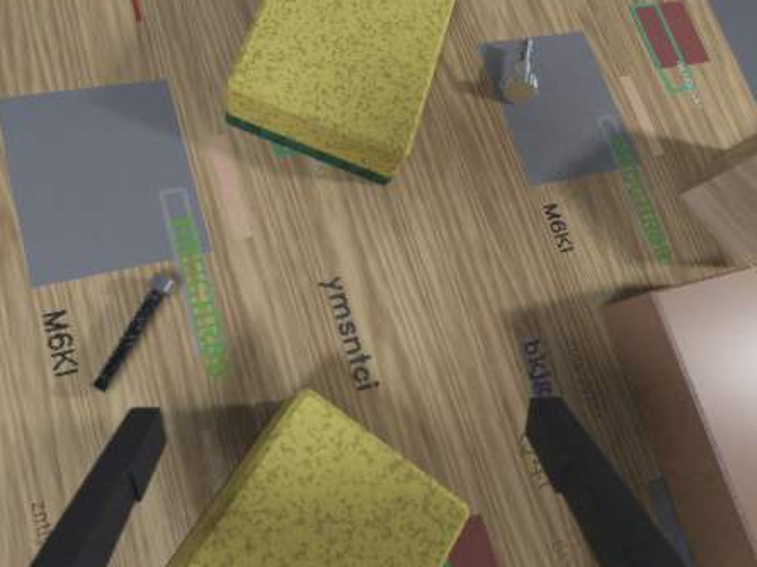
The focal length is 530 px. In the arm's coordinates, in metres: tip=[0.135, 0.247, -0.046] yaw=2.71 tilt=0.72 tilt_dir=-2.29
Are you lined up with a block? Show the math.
Block: at (735, 433)
Where the gripper would land if it went straight down: (314, 424)
Error right in the image ≈ 0.156 m
Error up in the image ≈ -0.005 m
Image right, in the arm's axes = (cos(yaw), sin(yaw)) = (cos(2.71), sin(2.71)) = (-0.908, 0.418)
Image up, in the arm's axes = (-sin(yaw), cos(yaw)) = (-0.418, -0.908)
Move = error right × image right + error up × image up = 0.156 × (-0.908, 0.418) + (-0.005) × (-0.418, -0.908) = (-0.140, 0.070) m
Goal = tip + move = (0.135, 0.247) + (-0.140, 0.070) = (-0.005, 0.317) m
Distance to move = √((-0.140)² + 0.070²) = 0.157 m
Lined up (within 0.02 m)? 0.157 ≥ 0.02, so no
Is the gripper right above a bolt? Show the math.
Bolt: at (135, 327)
Where the gripper would land if it went straight down: (314, 424)
Error right in the image ≈ -0.055 m
Error up in the image ≈ 0.033 m
Image right, in the arm's axes = (cos(yaw), sin(yaw)) = (cos(2.71), sin(2.71)) = (-0.908, 0.418)
Image up, in the arm's axes = (-sin(yaw), cos(yaw)) = (-0.418, -0.908)
Move = error right × image right + error up × image up = -0.055 × (-0.908, 0.418) + 0.033 × (-0.418, -0.908) = (0.036, -0.053) m
Goal = tip + move = (0.135, 0.247) + (0.036, -0.053) = (0.171, 0.194) m
Distance to move = √(0.036² + (-0.053)²) = 0.064 m
Lined up (within 0.02 m)? 0.064 ≥ 0.02, so no
